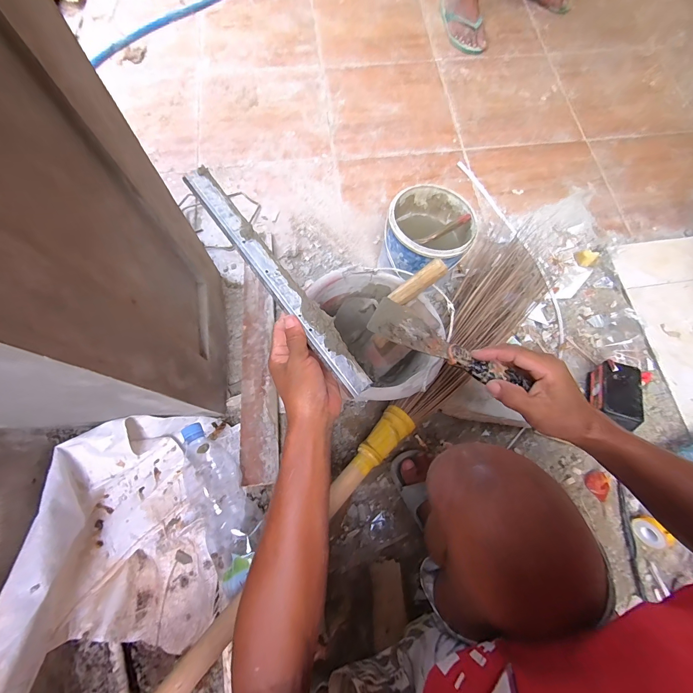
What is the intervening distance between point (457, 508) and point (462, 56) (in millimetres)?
1333

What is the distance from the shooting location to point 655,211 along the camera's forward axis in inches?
35.06

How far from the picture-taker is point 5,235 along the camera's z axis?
22.0cm

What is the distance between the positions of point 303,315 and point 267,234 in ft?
1.794

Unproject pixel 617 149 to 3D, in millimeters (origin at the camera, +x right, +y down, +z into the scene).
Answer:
(787, -572, 925)

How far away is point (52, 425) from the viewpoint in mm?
527

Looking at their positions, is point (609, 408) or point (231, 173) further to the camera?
point (231, 173)

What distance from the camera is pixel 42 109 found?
29.2 cm

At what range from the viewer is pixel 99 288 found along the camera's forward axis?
320mm

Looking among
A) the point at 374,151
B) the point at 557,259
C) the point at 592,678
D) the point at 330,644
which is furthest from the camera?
the point at 374,151

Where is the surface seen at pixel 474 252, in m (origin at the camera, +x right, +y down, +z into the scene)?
(0.330, -0.243, 0.820)

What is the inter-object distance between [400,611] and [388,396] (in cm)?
36.0

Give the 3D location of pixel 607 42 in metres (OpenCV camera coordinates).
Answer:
(0.855, -0.995, 1.043)

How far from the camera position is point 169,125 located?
36.39 inches

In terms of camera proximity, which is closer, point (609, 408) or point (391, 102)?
point (609, 408)

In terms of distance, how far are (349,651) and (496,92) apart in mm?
1447

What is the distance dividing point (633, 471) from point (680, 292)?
0.680 m

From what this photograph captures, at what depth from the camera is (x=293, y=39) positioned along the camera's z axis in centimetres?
103.3

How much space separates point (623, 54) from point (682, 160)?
432 millimetres

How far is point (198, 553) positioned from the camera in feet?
1.672

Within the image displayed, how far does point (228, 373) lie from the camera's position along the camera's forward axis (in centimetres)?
69.3

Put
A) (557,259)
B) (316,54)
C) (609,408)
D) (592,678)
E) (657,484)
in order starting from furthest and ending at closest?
1. (316,54)
2. (557,259)
3. (609,408)
4. (657,484)
5. (592,678)

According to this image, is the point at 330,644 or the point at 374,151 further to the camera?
the point at 374,151
